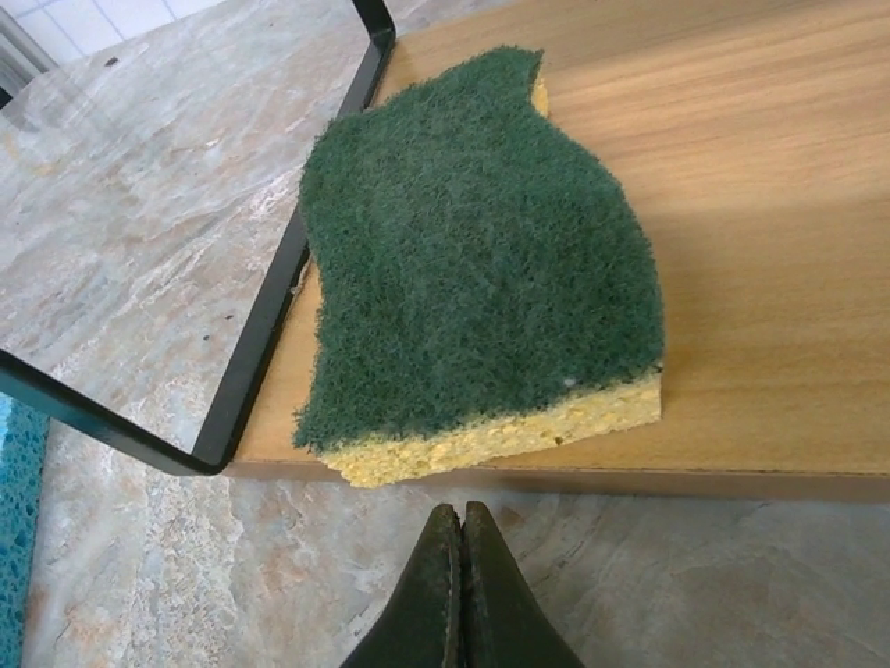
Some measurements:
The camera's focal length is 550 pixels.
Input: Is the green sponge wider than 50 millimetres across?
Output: yes
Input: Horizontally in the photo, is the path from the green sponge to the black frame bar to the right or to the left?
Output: left
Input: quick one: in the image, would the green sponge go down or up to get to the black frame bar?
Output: down
